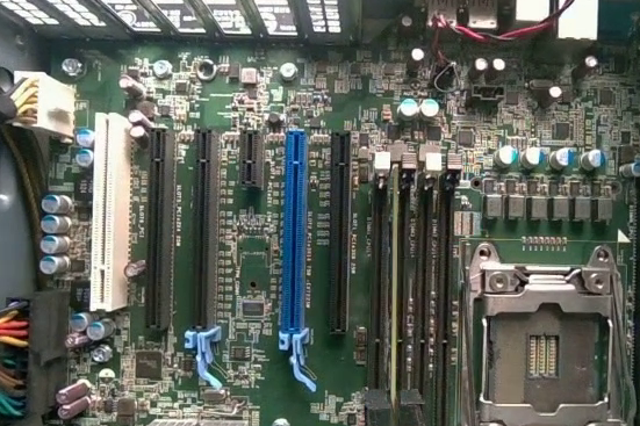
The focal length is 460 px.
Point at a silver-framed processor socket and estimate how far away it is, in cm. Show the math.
Pixel: (541, 351)
Edges: (462, 344), (626, 348)
Size in pixels = sqrt((626 - 462)**2 + (348 - 344)**2) = 164 px
True size ~ 7.7 cm
Depth = focal length * true size / size in pixels = 460 * 7.7 / 164 = 21.6 cm
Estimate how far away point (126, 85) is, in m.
0.200
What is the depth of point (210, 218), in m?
0.208
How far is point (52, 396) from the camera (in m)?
0.198
